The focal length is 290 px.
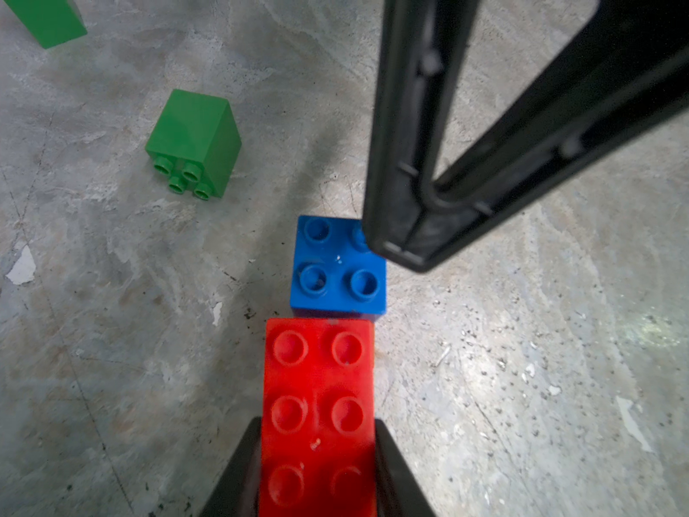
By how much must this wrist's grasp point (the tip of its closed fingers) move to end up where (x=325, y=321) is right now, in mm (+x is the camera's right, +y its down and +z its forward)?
(4, -35, -9)

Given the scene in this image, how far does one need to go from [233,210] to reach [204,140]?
0.126ft

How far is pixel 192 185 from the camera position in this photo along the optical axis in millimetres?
160

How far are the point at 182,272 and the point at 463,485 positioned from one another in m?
0.168

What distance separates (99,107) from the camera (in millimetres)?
180

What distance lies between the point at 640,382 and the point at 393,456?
154mm

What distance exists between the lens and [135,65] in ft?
0.638

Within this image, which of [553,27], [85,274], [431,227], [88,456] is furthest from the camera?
[553,27]

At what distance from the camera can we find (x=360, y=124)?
0.194m

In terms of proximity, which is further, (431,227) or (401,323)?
(401,323)

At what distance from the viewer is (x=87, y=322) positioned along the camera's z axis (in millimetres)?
138

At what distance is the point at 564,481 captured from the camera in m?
0.139

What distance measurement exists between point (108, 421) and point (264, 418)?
0.106 m

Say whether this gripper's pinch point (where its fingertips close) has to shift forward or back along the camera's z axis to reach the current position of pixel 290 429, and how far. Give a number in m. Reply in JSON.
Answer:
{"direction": "back", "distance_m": 0.017}

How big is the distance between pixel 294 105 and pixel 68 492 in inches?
9.01

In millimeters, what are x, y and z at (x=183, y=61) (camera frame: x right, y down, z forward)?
(-116, -132, 199)

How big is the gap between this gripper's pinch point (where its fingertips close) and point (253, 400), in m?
0.055

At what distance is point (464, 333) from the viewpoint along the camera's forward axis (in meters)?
0.156

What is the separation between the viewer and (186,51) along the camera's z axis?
202 mm

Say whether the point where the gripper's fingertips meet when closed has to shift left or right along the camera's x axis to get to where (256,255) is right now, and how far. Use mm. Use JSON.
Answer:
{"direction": "left", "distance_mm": 40}

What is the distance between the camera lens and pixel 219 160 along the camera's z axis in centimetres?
15.5

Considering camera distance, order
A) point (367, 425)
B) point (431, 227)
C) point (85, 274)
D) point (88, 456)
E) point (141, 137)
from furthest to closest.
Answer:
point (141, 137) > point (85, 274) > point (88, 456) > point (367, 425) > point (431, 227)

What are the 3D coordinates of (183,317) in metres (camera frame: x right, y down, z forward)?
(-0.085, 0.029, 0.144)

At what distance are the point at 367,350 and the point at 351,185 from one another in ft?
0.379

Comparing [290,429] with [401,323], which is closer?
[290,429]

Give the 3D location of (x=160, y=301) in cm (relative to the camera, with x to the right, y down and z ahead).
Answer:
(-9.9, 2.2, 14.5)

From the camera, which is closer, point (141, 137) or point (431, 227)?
point (431, 227)
